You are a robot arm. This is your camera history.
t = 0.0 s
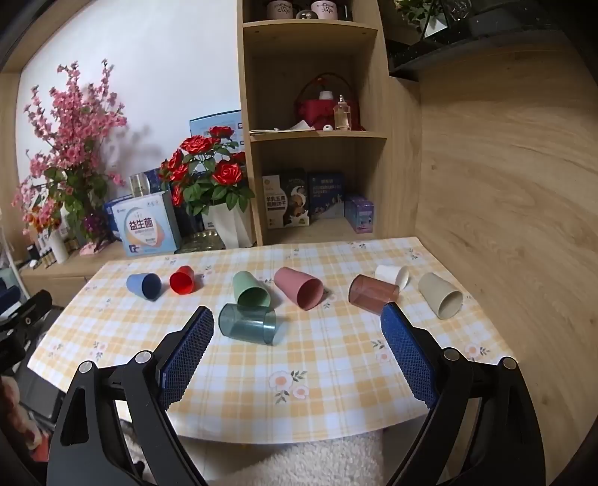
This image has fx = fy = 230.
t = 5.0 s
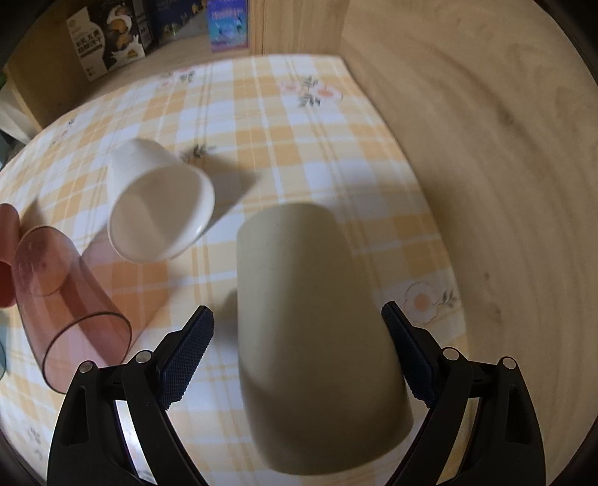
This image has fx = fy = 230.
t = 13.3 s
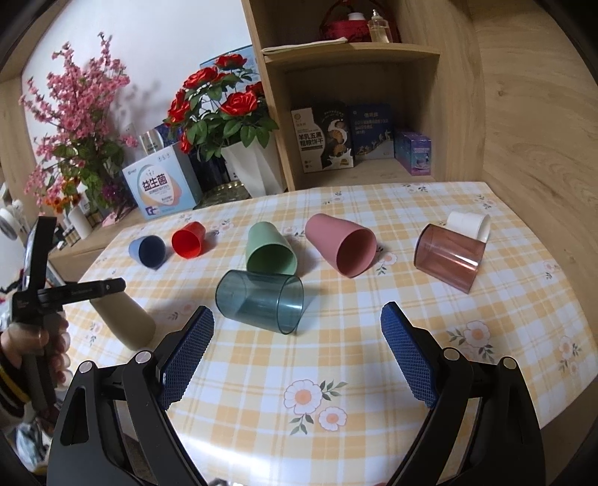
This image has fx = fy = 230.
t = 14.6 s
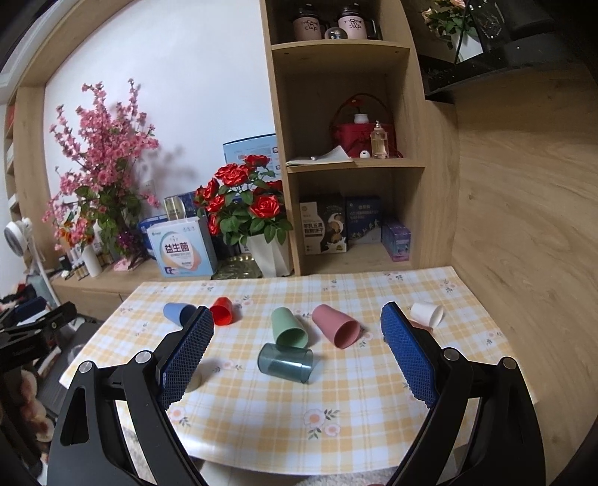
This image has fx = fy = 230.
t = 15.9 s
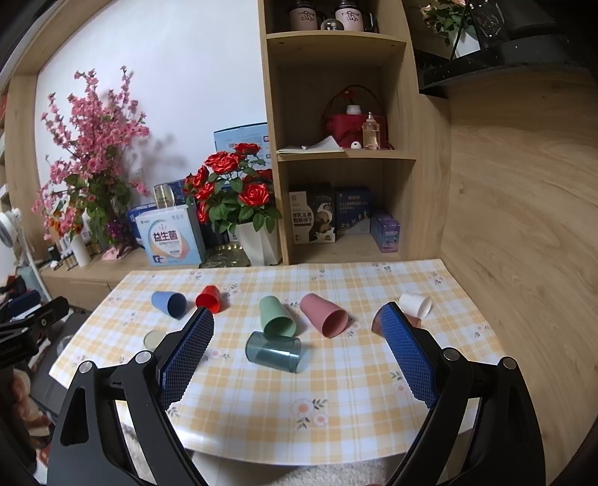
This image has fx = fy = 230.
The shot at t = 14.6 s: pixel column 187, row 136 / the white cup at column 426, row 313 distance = 119.3 cm
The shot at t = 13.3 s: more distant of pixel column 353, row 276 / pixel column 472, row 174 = pixel column 472, row 174
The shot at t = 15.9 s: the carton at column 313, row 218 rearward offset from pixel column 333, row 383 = 53.6 cm
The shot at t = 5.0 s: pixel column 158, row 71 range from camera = 24.6 cm
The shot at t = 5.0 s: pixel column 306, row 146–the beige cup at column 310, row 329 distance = 15.4 cm
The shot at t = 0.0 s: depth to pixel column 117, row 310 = 48.4 cm
